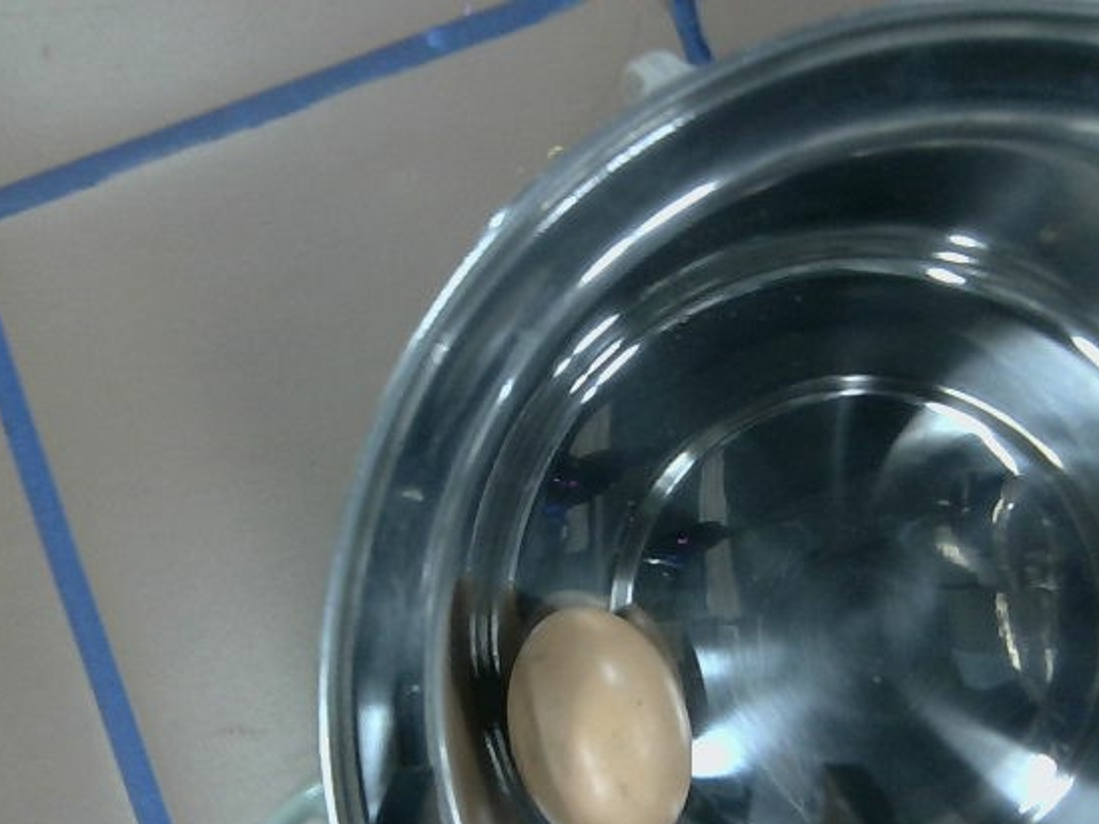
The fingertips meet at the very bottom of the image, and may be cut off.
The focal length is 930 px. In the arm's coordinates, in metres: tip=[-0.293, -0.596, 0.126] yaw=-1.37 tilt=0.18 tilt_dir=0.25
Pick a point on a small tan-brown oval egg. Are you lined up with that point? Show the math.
Small tan-brown oval egg: at (598, 726)
Spot straight below the gripper: (611, 750)
Error right in the image: about -0.003 m
Error up in the image: about 0.006 m
Image right, in the arm's axes = (cos(yaw), sin(yaw)) = (cos(-1.37), sin(-1.37)) = (0.199, -0.980)
Image up, in the arm's axes = (-sin(yaw), cos(yaw)) = (0.980, 0.199)
Move = error right * image right + error up * image up = -0.003 * (0.199, -0.980) + 0.006 * (0.980, 0.199) = (0.005, 0.004) m
New position = tip + move = (-0.293, -0.596) + (0.005, 0.004) = (-0.288, -0.592) m
Distance to move = sqrt(0.005^2 + 0.004^2) = 0.006 m
Lined up (within 0.02 m)? 0.006 < 0.02, so yes
